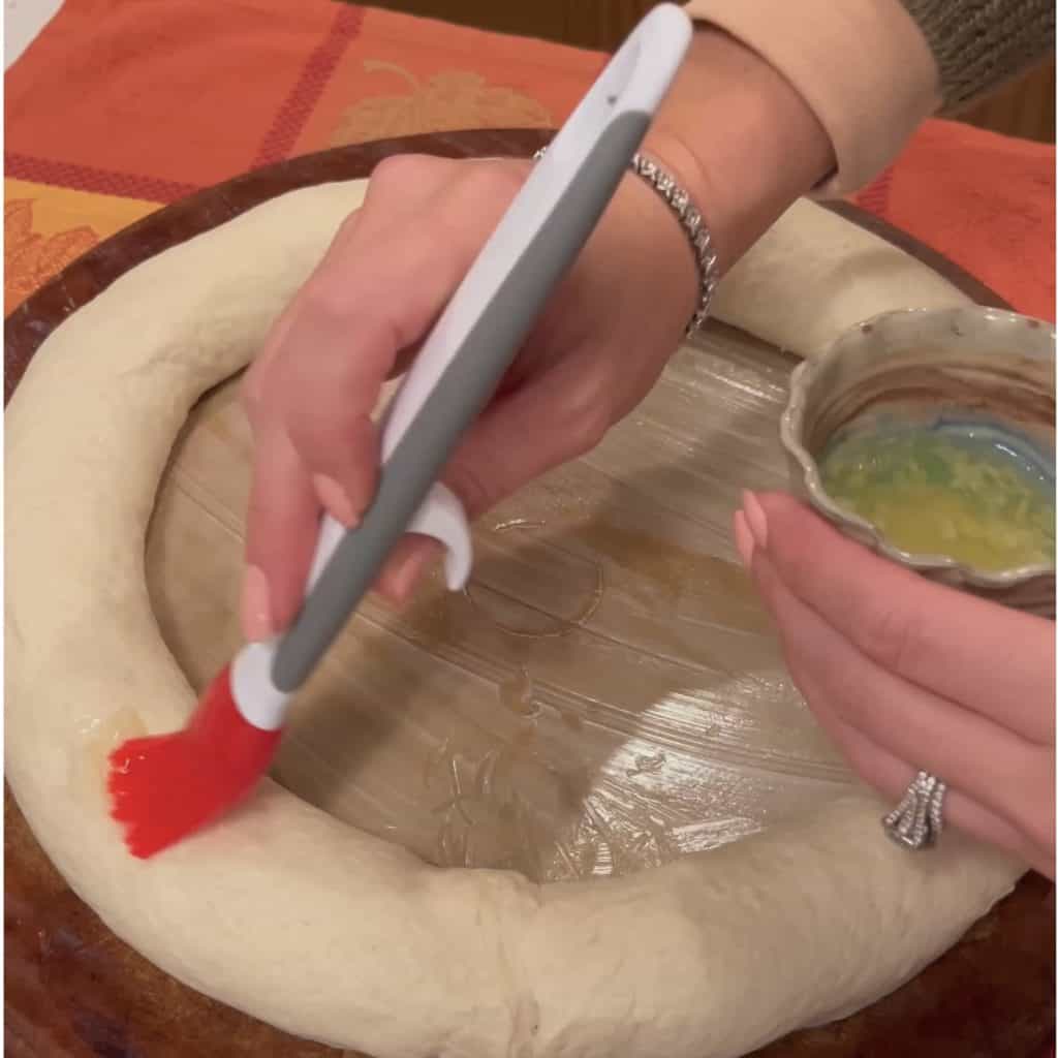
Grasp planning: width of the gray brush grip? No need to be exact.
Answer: 2 cm
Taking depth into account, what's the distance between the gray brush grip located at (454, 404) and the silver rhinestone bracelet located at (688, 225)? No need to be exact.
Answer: 12 cm
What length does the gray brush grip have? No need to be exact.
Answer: 13 cm
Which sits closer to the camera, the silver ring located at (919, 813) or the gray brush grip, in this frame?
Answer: the gray brush grip
